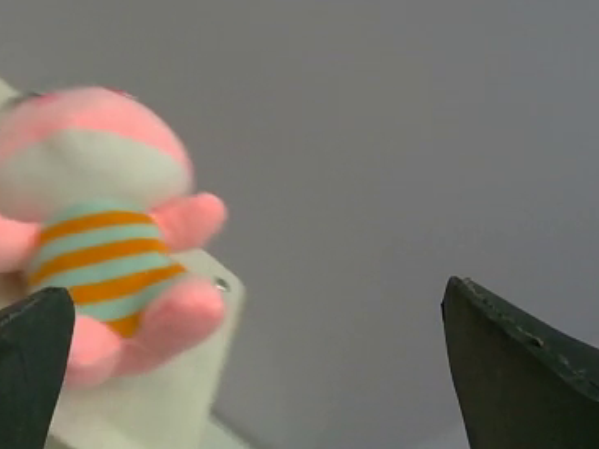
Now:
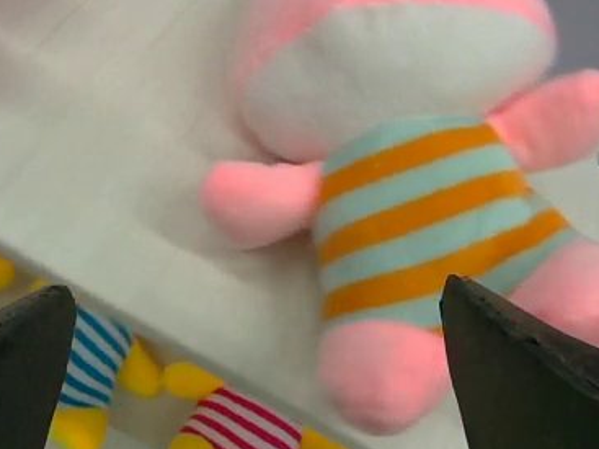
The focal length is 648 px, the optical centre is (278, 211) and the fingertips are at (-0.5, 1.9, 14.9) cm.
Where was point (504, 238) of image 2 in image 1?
[153, 272]
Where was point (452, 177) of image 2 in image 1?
[125, 235]
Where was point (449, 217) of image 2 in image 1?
[121, 256]
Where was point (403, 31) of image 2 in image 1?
[107, 148]
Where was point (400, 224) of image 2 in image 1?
[91, 257]
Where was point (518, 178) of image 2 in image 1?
[163, 246]
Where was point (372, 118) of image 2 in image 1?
[79, 196]
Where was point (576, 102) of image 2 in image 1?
[199, 208]
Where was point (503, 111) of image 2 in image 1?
[158, 211]
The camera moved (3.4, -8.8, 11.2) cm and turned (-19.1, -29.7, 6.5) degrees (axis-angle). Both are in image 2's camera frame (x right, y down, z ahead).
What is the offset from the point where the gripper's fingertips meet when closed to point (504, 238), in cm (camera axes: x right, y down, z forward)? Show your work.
In image 1: (153, 272)
Lens distortion: small
Without the rotation = (153, 272) rotated by (19.1, 29.7, -6.5) degrees = (497, 40)
Shift in y = 40 − 238 = -198 px
Pixels from centre = 40 − 211 = -171 px
Depth = (focal length × move down − pixels from centre × move ahead) ÷ shift = (648 × (-8.8) − (-171) × 11.2) ÷ (-198) = (-5702.4 − (-1915.2)) ÷ (-198) = -3787.2 ÷ (-198) = 19.1 cm
Right of the camera = (x − centre x) × depth ÷ focal length = (504 − 278) × 19.1 ÷ 648 = 6.7 cm
Down from the camera = (y − centre y) × depth ÷ focal length = (238 − 211) × 19.1 ÷ 648 = 0.8 cm
From the fingertips = (right, down, depth) − fingertips = (6.7, 0.8, 19.1) − (-0.5, 1.9, 14.9) = (7.2, -1.1, 4.2) cm
If I closed now, would that point be between the fingertips? no
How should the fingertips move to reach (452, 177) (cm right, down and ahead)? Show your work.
In image 1: (125, 235)
Lens distortion: small
Without the rotation = (125, 235) rotated by (19.1, 29.7, -6.5) degrees = (463, 5)
Shift in y = 5 − 177 = -172 px
Pixels from centre = 5 − 211 = -206 px
Depth = (focal length × move down − pixels from centre × move ahead) ÷ shift = (648 × (-8.8) − (-206) × 11.2) ÷ (-172) = (-5702.4 − (-2307.2)) ÷ (-172) = -3395.2 ÷ (-172) = 19.7 cm
Right of the camera = (x − centre x) × depth ÷ focal length = (452 − 278) × 19.7 ÷ 648 = 5.3 cm
Down from the camera = (y − centre y) × depth ÷ focal length = (177 − 211) × 19.7 ÷ 648 = -1.0 cm
From the fingertips = (right, down, depth) − fingertips = (5.3, -1.0, 19.7) − (-0.5, 1.9, 14.9) = (5.8, -2.9, 4.8) cm
If I closed now, would that point be between the fingertips? no
